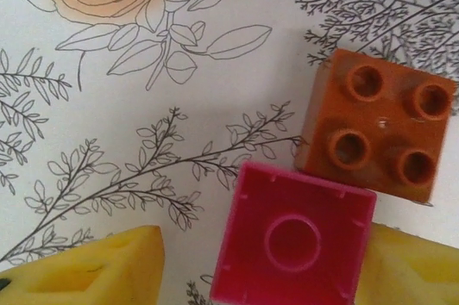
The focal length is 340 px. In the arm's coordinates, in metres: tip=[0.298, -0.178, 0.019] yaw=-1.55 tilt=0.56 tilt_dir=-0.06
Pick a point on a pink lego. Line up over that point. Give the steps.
Pink lego: pixel (295, 237)
Going straight down, the gripper lands at: (254, 240)
Offset right in the picture ≈ 0.009 m
Offset up in the picture ≈ 0.005 m
Picture right, in the arm's axes = (cos(yaw), sin(yaw)) = (cos(-1.55), sin(-1.55)) = (0.021, -1.000)
Picture up, in the arm's axes = (-sin(yaw), cos(yaw)) = (1.000, 0.021)
Move = offset right × picture right + offset up × picture up = 0.009 × (0.021, -1.000) + 0.005 × (1.000, 0.021) = (0.005, -0.009) m
New position = tip + move = (0.298, -0.178) + (0.005, -0.009) = (0.303, -0.187) m
Distance to move = √(0.005² + (-0.009)²) = 0.010 m
Lined up already (within 0.02 m)? 0.010 < 0.02, so yes
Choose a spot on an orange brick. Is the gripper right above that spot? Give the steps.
Orange brick: pixel (378, 113)
Going straight down, the gripper lands at: (254, 240)
Offset right in the picture ≈ 0.030 m
Offset up in the picture ≈ 0.032 m
Picture right, in the arm's axes = (cos(yaw), sin(yaw)) = (cos(-1.55), sin(-1.55)) = (0.021, -1.000)
Picture up, in the arm's axes = (-sin(yaw), cos(yaw)) = (1.000, 0.021)
Move = offset right × picture right + offset up × picture up = 0.030 × (0.021, -1.000) + 0.032 × (1.000, 0.021) = (0.033, -0.029) m
New position = tip + move = (0.298, -0.178) + (0.033, -0.029) = (0.331, -0.207) m
Distance to move = √(0.033² + (-0.029)²) = 0.044 m
Lined up (within 0.02 m)? 0.044 ≥ 0.02, so no
